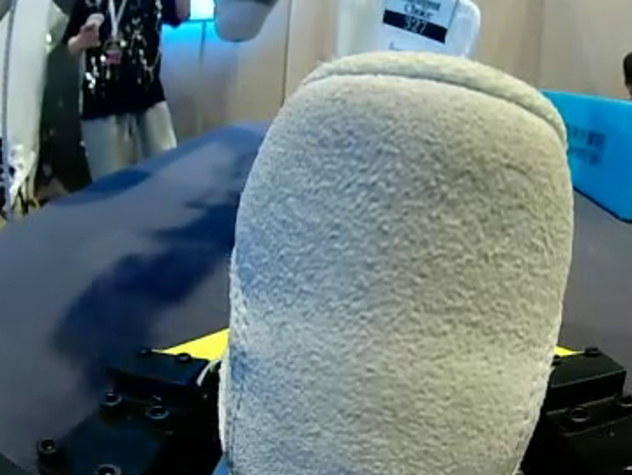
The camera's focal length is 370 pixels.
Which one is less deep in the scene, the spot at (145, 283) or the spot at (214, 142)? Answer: the spot at (145, 283)
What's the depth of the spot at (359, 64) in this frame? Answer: 61 mm
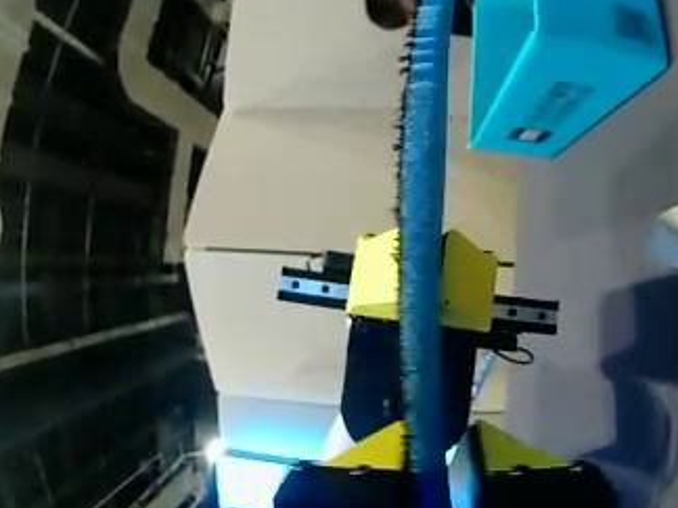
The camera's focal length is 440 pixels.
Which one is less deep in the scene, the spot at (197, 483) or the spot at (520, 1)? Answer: the spot at (520, 1)
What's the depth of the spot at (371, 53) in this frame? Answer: 1784 mm
